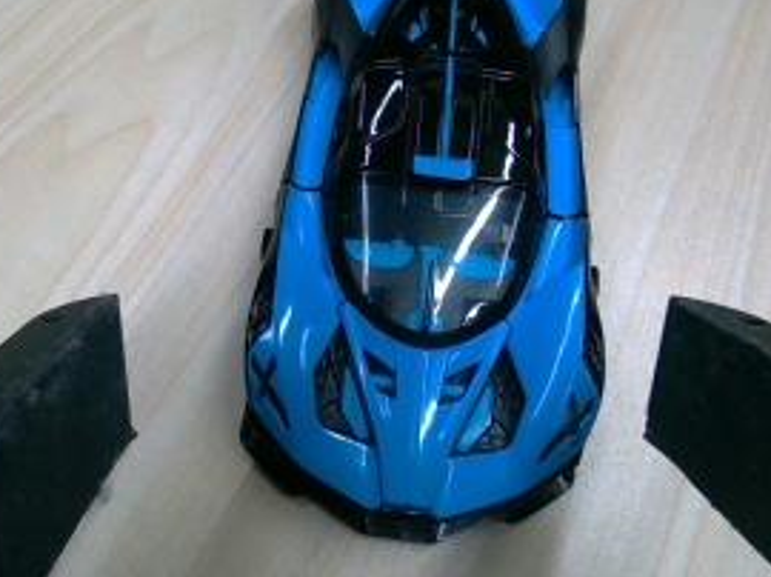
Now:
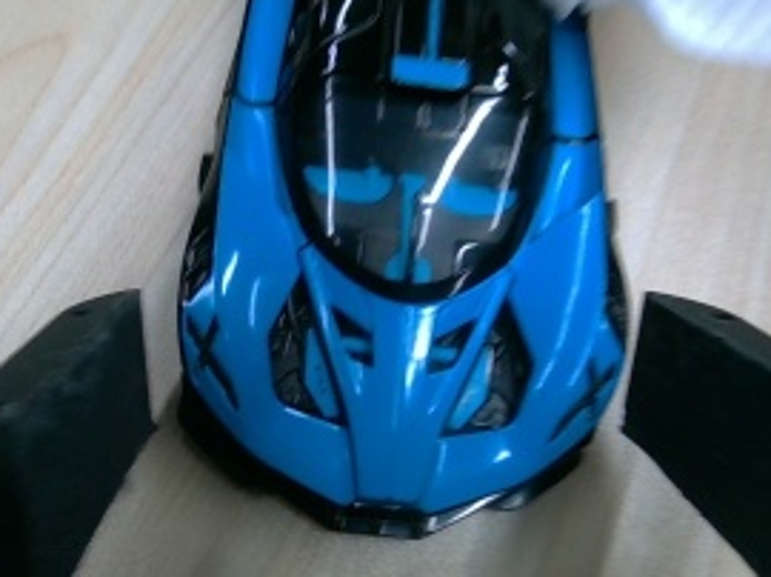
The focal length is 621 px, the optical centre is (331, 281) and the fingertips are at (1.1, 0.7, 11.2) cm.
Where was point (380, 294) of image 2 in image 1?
[402, 342]
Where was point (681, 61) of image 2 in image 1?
[664, 144]
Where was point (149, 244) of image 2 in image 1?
[217, 291]
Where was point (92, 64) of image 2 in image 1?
[172, 144]
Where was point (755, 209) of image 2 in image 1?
[728, 270]
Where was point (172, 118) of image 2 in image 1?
[236, 189]
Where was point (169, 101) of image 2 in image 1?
[234, 175]
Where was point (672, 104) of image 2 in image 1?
[656, 180]
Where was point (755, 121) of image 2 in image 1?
[728, 195]
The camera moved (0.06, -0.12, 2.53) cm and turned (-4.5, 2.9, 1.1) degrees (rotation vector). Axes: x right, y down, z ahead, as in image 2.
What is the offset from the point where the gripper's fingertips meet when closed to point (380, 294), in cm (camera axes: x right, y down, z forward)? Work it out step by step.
In image 1: (402, 342)
Lens distortion: small
Without the rotation = (402, 342) rotated by (4.5, -2.9, -1.1) degrees = (371, 292)
Disparity in x = 371 - 380 = -9 px, too small to triangulate
Estimated depth: about 9.0 cm
Right of the camera = (x - centre x) * depth / focal length = (380 - 331) * 9.0 / 621 = 0.7 cm
Down from the camera = (y - centre y) * depth / focal length = (294 - 281) * 9.0 / 621 = 0.2 cm
Offset = (right, down, depth) - fingertips = (0.7, 0.2, 9.0) - (1.1, 0.7, 11.2) = (-0.4, -0.5, -2.2) cm
Would the fingertips close on that exact spot? maybe
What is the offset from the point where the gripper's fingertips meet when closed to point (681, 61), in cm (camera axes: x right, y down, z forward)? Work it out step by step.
In image 1: (664, 144)
Lens distortion: small
Without the rotation = (664, 144) rotated by (4.5, -2.9, -1.1) degrees = (628, 90)
Disparity in x = 628 - 681 = -53 px
Pixels from centre = 628 - 331 = 297 px
Depth = (focal length * move right - pixels from centre * move ahead) / disparity = (621 * 0.06 - 297 * 2.53) / (-53) = (37.26 - 751.41) / (-53) = -714.15 / (-53) = 13.5 cm
Right of the camera = (x - centre x) * depth / focal length = (681 - 331) * 13.5 / 621 = 7.6 cm
Down from the camera = (y - centre y) * depth / focal length = (61 - 281) * 13.5 / 621 = -4.8 cm
Offset = (right, down, depth) - fingertips = (7.6, -4.8, 13.5) - (1.1, 0.7, 11.2) = (6.5, -5.5, 2.3) cm
Would the fingertips close on that exact spot? no
